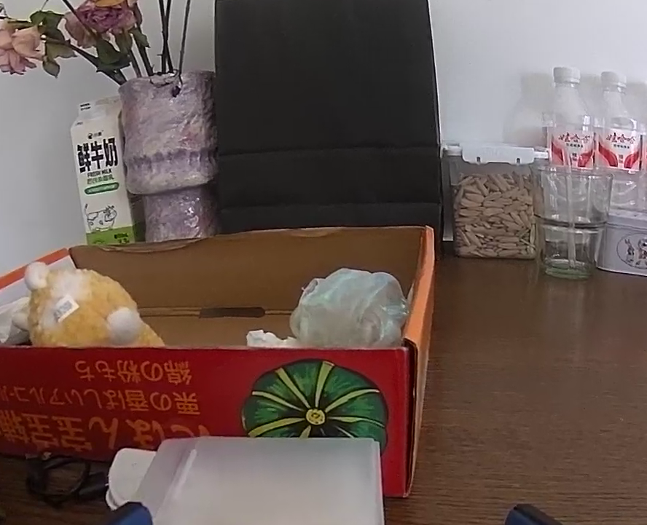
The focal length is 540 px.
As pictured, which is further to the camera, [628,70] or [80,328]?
[628,70]

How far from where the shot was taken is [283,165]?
24.58 inches

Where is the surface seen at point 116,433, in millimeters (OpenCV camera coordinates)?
(-99, 77, 233)

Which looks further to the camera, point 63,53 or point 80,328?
point 63,53

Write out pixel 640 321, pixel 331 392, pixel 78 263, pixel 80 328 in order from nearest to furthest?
pixel 331 392, pixel 80 328, pixel 640 321, pixel 78 263

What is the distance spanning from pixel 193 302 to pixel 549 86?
50.6 centimetres

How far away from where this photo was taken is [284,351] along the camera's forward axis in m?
0.202

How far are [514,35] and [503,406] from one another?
1.726ft

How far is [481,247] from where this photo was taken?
596mm

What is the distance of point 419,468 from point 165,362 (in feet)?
0.408

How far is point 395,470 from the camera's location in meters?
0.209

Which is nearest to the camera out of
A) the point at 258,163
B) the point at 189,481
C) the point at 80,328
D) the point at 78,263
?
the point at 189,481

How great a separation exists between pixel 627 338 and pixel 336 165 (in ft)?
1.196

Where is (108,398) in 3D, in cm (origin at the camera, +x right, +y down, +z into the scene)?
(-9.8, 5.8, 22.6)

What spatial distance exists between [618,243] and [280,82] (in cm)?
41.5

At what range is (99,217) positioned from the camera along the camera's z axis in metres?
0.713

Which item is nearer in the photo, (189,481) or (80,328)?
(189,481)

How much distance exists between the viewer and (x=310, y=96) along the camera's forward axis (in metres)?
0.601

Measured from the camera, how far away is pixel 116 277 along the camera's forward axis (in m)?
0.477

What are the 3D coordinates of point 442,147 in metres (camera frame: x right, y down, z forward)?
(0.130, -0.132, 0.588)

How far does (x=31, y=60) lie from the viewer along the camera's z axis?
57.8cm

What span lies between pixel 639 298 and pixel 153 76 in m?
0.591

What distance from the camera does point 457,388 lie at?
30.9 cm
